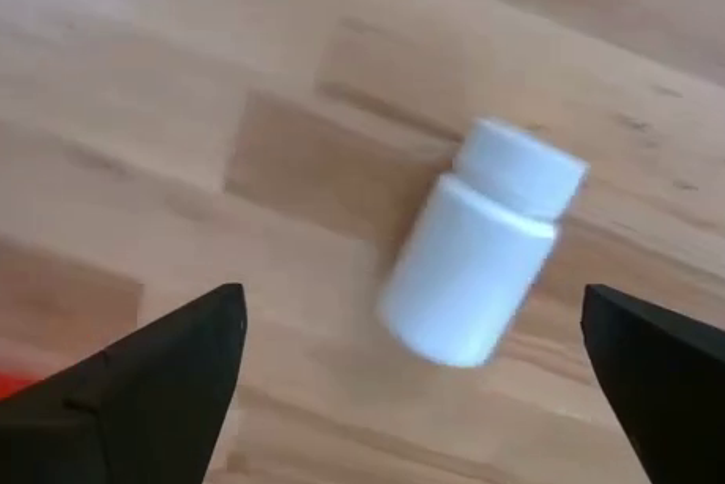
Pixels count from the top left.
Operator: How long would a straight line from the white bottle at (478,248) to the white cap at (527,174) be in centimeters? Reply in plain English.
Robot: Close to 2.4 centimeters.
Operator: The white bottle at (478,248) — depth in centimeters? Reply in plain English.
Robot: The white bottle at (478,248) sits about 14.5 centimeters away.
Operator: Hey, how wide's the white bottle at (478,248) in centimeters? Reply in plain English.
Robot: Somewhere near 3.8 centimeters.
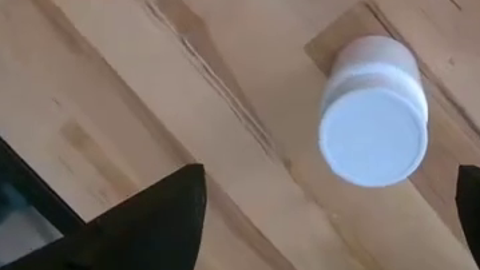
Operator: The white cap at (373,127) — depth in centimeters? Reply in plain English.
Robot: The white cap at (373,127) sits about 14.1 centimeters away.
